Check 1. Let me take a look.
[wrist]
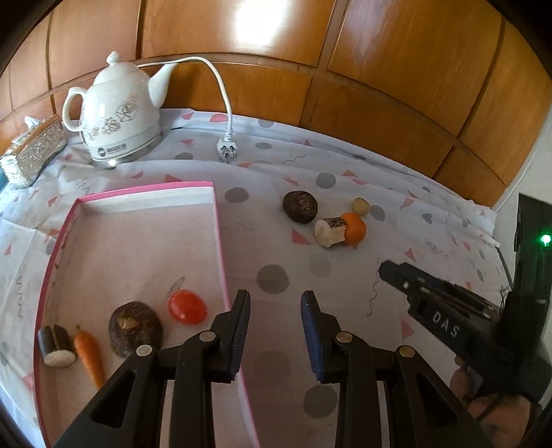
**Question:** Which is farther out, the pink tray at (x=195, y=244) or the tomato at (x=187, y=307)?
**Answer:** The pink tray.

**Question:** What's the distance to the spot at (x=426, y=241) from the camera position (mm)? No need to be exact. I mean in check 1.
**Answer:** ~302 millimeters.

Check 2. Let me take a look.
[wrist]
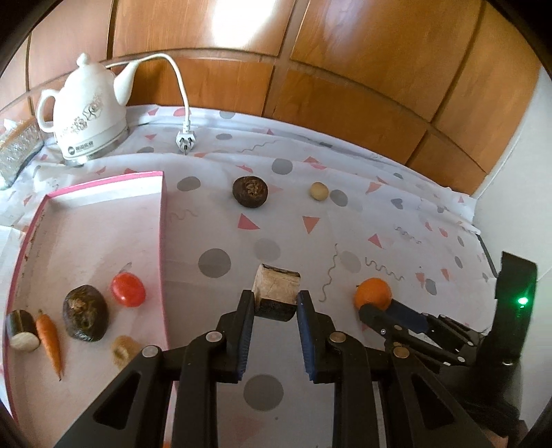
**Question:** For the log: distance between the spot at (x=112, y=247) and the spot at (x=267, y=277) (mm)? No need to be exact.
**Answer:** ~165 millimeters.

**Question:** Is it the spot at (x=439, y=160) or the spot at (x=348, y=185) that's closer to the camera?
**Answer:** The spot at (x=348, y=185).

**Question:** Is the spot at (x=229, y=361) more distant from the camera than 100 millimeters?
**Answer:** No.

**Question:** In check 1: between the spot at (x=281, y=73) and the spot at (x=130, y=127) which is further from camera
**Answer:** The spot at (x=281, y=73).

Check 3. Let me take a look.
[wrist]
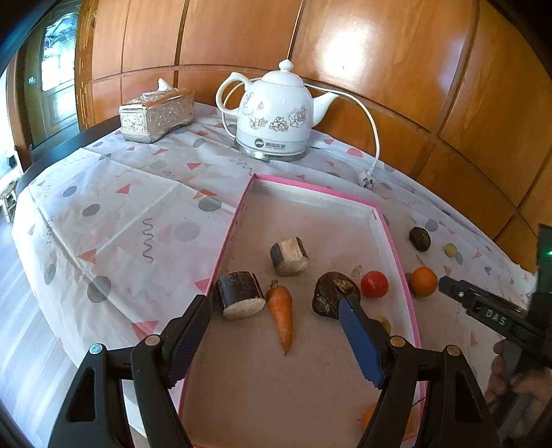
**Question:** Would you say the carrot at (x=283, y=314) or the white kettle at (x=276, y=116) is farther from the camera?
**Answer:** The white kettle.

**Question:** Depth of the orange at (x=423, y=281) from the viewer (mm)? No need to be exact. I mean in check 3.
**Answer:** ~206 millimeters.

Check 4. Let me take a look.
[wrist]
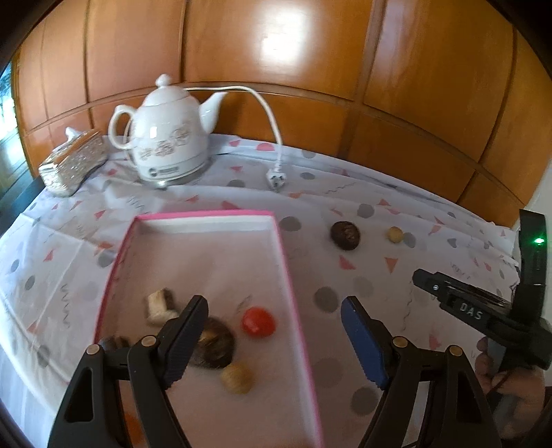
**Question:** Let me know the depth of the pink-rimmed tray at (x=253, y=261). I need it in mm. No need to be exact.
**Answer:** ~241 millimeters.

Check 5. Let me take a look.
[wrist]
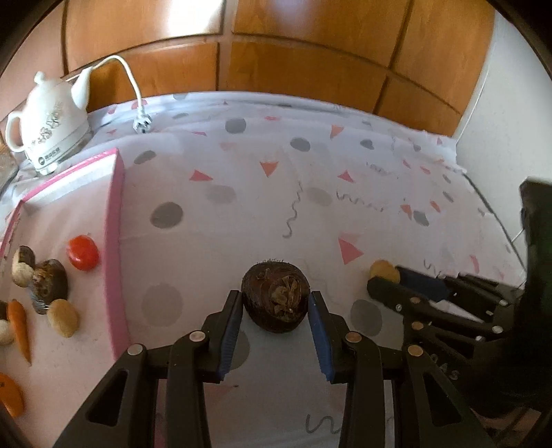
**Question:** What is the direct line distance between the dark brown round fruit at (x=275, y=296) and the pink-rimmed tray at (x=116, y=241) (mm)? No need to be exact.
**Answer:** ~131 millimeters.

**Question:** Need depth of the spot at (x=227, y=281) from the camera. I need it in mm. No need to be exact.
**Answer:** ~144 millimeters.

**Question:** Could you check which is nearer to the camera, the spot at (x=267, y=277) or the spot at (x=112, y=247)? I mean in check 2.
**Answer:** The spot at (x=267, y=277).

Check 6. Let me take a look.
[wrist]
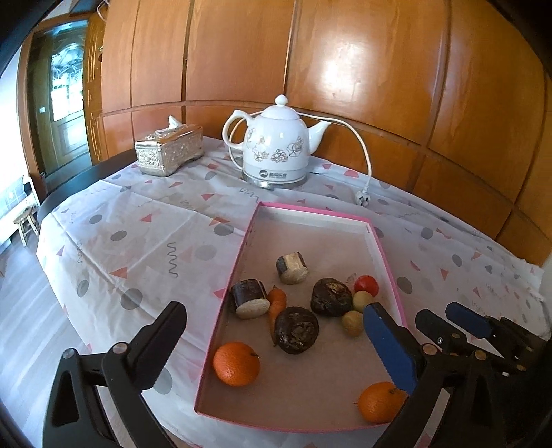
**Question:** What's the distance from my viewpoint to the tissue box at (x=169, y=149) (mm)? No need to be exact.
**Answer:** ~431 millimeters.

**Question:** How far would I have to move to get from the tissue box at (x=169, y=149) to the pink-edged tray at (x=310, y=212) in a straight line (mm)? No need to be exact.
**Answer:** ~368 millimeters.

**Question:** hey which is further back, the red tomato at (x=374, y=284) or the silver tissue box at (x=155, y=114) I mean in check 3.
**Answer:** The silver tissue box.

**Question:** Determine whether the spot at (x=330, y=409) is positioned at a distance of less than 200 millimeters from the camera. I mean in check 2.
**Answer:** Yes.

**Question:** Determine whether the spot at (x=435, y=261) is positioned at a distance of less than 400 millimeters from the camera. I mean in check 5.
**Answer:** Yes.

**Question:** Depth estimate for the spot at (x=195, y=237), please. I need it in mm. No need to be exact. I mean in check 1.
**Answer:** ~205 millimeters.

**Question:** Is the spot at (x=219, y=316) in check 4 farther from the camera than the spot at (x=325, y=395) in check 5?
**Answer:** Yes.

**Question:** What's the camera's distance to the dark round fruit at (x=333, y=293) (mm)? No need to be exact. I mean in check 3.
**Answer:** ~171 millimeters.

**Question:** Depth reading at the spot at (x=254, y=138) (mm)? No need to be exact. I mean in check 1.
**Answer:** ~365 millimeters.

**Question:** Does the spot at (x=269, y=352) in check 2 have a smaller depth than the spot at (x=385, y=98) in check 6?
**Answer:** Yes.

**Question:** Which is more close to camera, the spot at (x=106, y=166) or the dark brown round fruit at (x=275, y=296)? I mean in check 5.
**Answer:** The dark brown round fruit at (x=275, y=296).

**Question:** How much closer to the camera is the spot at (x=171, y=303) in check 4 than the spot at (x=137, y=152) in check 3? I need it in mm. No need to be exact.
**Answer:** 168 millimeters.

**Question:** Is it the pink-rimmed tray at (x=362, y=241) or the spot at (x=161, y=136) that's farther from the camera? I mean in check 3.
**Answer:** The spot at (x=161, y=136).

